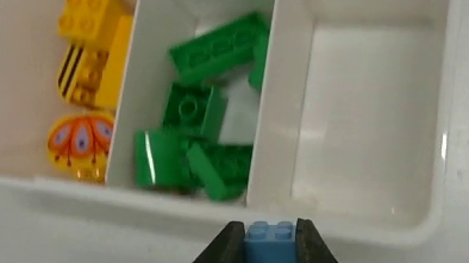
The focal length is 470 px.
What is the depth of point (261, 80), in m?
0.268
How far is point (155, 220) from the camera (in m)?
0.323
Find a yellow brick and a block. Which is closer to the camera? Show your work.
Yellow brick: at (88, 22), depth ≈ 29.5 cm
Block: at (268, 244), depth ≈ 14.1 cm
Depths: 14.1 < 29.5
Closer: block
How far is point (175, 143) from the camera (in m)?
0.280
